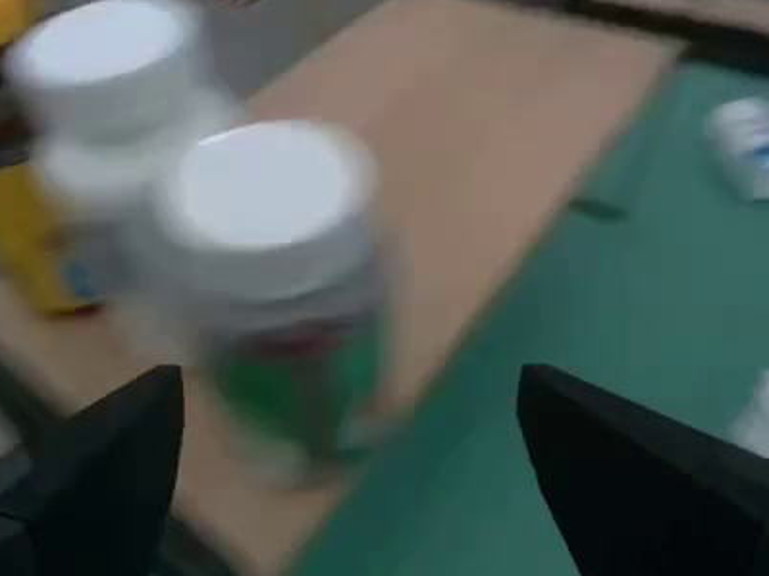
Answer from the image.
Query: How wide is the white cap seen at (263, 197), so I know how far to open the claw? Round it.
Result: approximately 5 centimeters
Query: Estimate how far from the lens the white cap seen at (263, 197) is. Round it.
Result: approximately 15 centimeters
